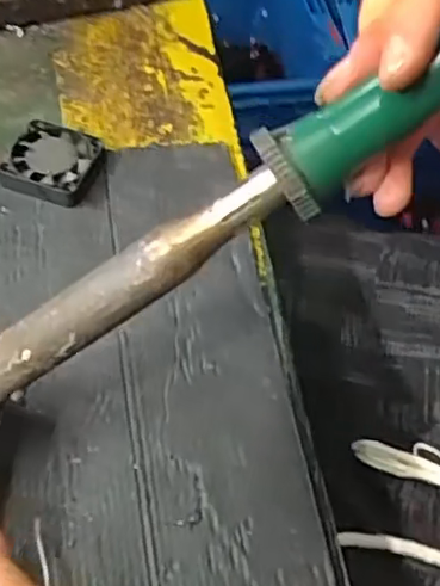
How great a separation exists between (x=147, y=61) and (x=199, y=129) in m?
0.060

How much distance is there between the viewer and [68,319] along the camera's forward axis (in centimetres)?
23.8

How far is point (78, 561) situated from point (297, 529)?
0.272ft

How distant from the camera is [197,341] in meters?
0.319

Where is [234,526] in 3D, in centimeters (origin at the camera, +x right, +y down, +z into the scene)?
(0.5, 8.9, 27.6)

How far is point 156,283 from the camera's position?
0.234m

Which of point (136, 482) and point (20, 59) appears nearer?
point (136, 482)

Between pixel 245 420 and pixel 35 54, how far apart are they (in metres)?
0.246

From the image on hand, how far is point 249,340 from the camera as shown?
12.62 inches

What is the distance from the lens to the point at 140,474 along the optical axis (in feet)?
0.938

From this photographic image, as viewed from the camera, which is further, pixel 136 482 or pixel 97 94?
pixel 97 94

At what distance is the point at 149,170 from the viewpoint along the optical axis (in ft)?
1.206

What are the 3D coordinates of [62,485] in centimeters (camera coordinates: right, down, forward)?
(-6.1, 7.5, 28.1)

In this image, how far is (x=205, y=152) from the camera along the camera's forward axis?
0.378 metres

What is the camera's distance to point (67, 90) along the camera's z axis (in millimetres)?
399

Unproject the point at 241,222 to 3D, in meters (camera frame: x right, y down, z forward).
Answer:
(0.007, -0.023, 0.233)

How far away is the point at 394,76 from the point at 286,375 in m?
0.149

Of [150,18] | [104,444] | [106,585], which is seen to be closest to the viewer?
[106,585]

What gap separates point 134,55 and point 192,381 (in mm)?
207

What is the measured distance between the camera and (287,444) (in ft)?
0.971

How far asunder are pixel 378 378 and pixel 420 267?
0.223 ft

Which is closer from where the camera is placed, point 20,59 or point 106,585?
point 106,585

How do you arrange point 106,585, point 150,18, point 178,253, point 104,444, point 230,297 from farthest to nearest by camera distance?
point 150,18 > point 230,297 > point 104,444 > point 106,585 > point 178,253
